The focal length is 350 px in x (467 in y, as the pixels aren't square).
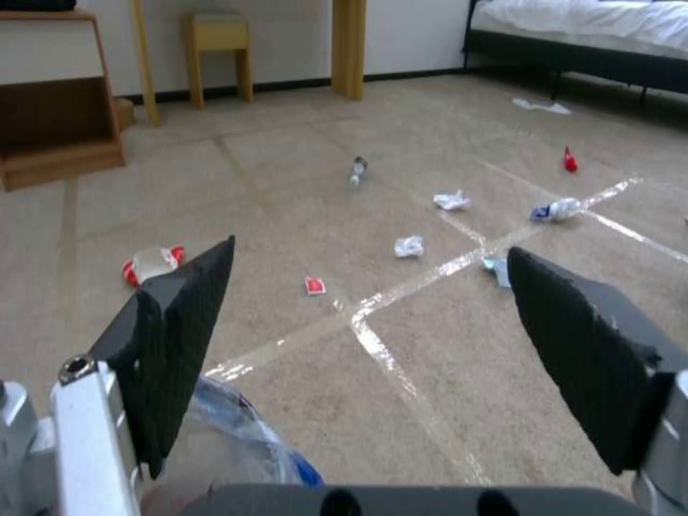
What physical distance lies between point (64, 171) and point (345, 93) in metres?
1.75

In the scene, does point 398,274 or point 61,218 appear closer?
point 398,274

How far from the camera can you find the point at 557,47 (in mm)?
2791

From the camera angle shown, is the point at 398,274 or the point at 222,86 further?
the point at 222,86

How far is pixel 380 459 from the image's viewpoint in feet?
1.98

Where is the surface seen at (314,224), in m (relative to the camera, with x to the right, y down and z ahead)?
(-0.105, -0.082, 1.181)

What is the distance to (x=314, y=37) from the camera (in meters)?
2.64

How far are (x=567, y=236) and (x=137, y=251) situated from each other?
4.529 feet

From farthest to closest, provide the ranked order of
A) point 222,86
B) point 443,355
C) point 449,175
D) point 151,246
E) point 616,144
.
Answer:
point 222,86, point 616,144, point 449,175, point 151,246, point 443,355

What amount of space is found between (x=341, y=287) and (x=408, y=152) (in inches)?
38.99

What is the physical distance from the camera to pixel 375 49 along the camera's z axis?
2.92m

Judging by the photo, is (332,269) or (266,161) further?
(266,161)

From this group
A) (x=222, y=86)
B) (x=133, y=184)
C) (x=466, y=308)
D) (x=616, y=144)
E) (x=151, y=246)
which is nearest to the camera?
(x=466, y=308)

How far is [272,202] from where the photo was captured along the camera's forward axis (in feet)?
4.21

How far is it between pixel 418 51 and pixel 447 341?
285.4cm

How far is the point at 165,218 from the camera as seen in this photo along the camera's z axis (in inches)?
46.03

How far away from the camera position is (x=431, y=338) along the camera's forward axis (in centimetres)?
82.0

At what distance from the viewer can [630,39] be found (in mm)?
2395

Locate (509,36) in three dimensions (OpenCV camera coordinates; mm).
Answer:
(1445, -1467, 3104)

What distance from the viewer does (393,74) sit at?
10.158 ft

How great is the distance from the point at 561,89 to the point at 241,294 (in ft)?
10.99

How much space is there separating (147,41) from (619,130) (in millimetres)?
2951

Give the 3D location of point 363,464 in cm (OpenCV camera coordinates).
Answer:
(3.0, 26.3, 59.6)
